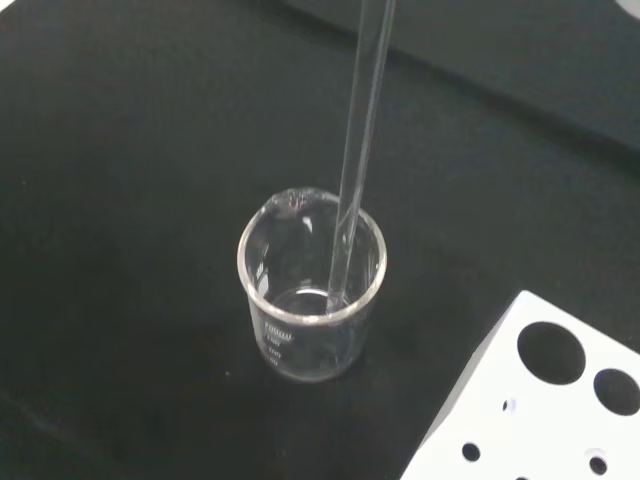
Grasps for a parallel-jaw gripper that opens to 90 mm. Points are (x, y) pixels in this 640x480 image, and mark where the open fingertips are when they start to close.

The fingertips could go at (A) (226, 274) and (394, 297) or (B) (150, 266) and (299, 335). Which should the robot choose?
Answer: A

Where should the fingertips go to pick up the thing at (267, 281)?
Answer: [[221, 275], [399, 287]]

